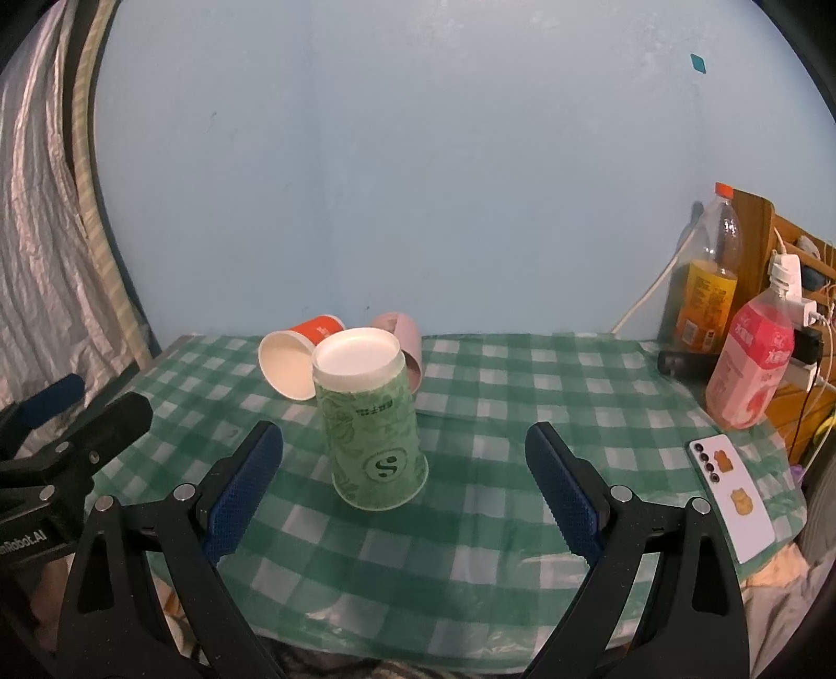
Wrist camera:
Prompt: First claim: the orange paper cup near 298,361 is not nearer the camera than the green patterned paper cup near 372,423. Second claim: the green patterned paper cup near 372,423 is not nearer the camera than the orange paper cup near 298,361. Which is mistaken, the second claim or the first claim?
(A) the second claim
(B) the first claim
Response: (A)

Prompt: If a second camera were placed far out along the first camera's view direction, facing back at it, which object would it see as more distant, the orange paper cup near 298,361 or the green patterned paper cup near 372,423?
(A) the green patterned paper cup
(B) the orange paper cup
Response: (A)

